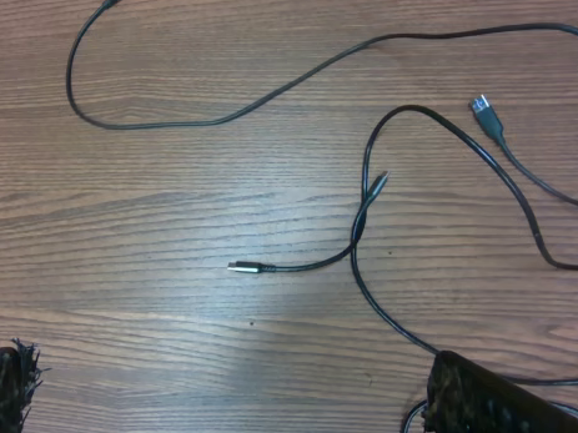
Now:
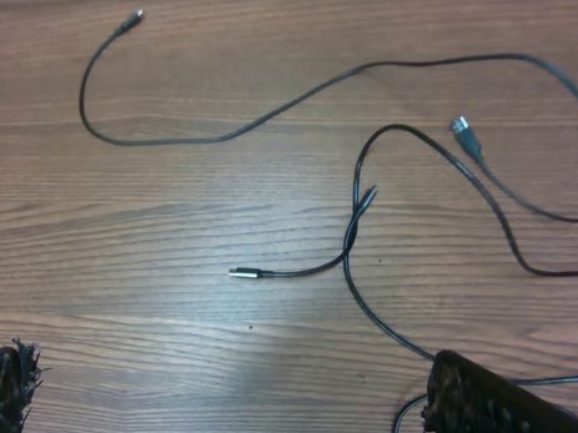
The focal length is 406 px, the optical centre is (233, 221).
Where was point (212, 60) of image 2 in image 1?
[209, 34]
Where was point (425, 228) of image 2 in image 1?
[439, 218]
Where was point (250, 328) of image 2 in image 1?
[251, 325]
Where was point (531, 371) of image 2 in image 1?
[551, 370]
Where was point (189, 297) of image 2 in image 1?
[186, 292]
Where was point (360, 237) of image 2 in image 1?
[368, 228]
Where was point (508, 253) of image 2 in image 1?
[530, 245]
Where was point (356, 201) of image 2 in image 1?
[365, 189]
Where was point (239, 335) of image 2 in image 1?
[239, 331]
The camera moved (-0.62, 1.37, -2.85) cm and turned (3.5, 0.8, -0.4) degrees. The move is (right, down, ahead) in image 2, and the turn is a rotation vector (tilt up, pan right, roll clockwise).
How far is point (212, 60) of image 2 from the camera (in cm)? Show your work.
Match in image 1: (209, 34)
Lens distortion: small
With the camera's turn undone = (209, 34) rotated by (-3.5, -0.8, 0.4) degrees = (205, 63)
Disparity in x = 205 − 212 = -7 px, too small to triangulate
Estimated depth ≈ 46.2 cm
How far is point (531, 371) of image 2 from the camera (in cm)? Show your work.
Match in image 1: (551, 370)
Lens distortion: small
With the camera's turn undone = (551, 370) rotated by (-3.5, -0.8, 0.4) degrees = (549, 399)
Disparity in y = 399 − 371 = 28 px
Pixels from centre = 399 − 221 = 178 px
Depth = (focal length × move down − pixels from centre × move ahead) / disparity = (406 × 1.37 − 178 × (-2.85)) / 28 = (556.22 − (-507.3)) / 28 = 1063.52 / 28 = 38.0 cm
